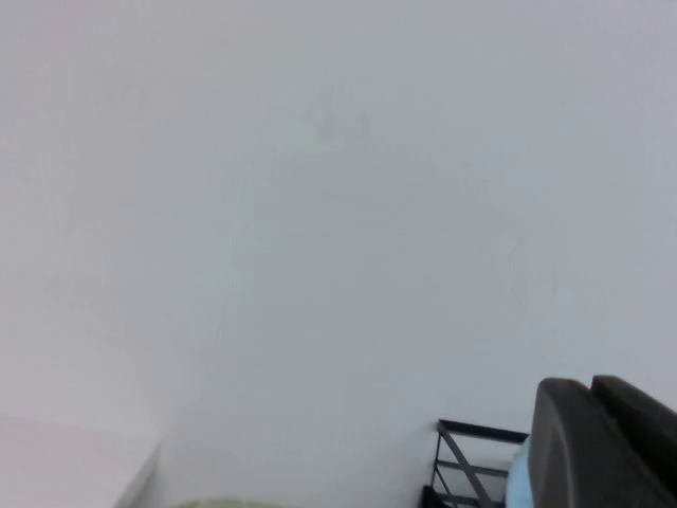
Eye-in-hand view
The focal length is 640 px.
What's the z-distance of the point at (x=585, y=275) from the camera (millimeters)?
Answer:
I'd say 788 millimeters.
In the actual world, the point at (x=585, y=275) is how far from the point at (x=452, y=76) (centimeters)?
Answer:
My estimate is 29 centimeters.
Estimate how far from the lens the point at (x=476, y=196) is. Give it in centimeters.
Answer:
I'd estimate 76 centimeters.
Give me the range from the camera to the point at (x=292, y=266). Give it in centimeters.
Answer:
It's roughly 78 centimeters from the lens.
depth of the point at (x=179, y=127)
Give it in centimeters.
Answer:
I'd estimate 74 centimeters.
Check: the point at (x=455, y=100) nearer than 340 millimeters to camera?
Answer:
No
